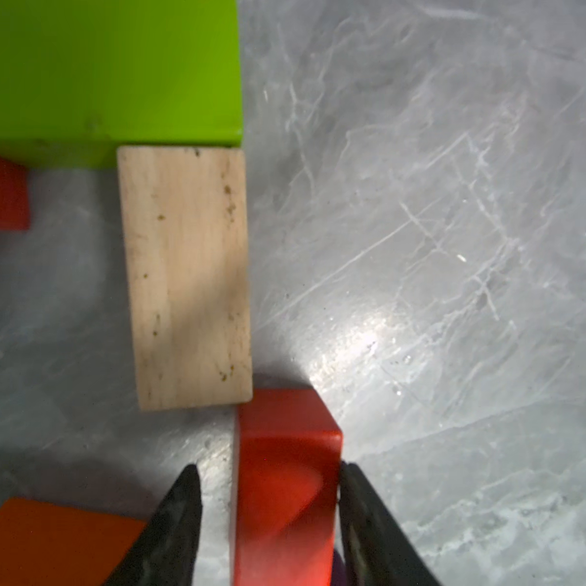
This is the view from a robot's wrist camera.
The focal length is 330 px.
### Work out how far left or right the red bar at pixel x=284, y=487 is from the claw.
Right 0.1 cm

